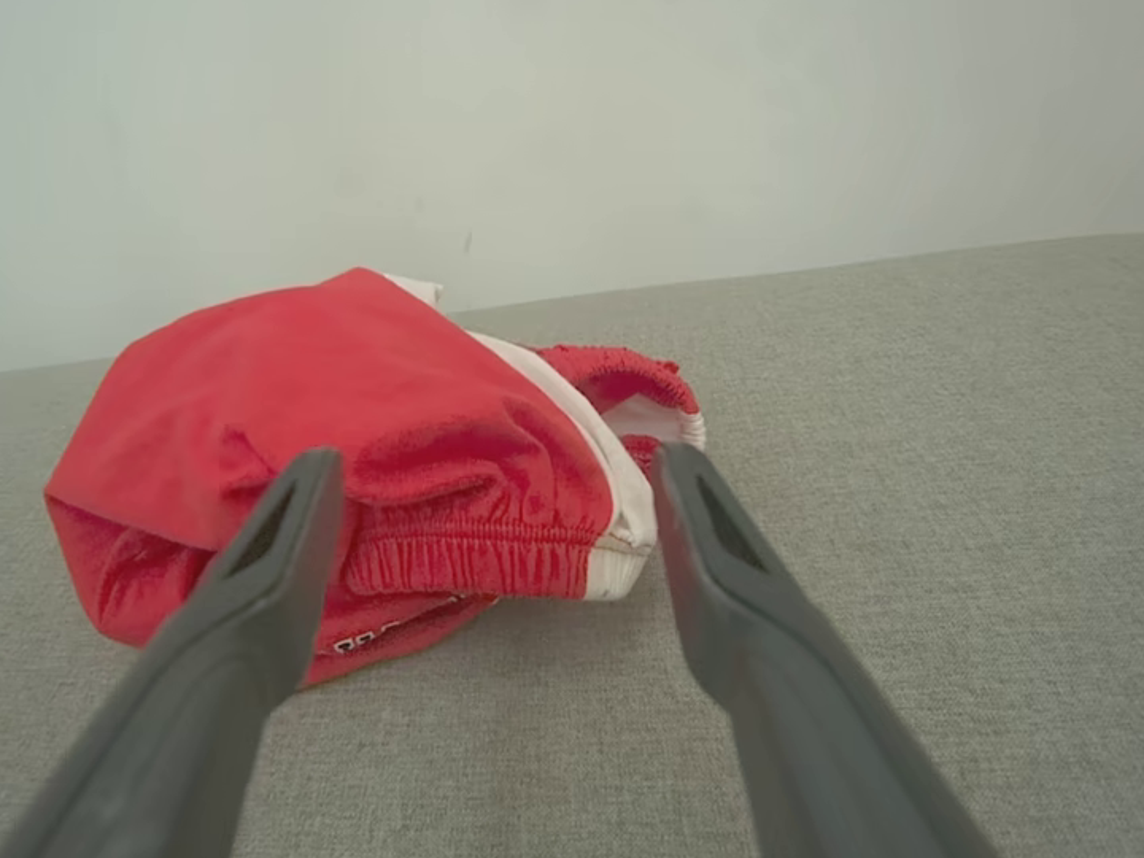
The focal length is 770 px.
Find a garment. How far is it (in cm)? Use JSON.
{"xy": [493, 474], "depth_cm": 18.6}
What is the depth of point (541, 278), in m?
0.654
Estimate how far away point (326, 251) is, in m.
0.659
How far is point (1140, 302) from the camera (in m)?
0.361
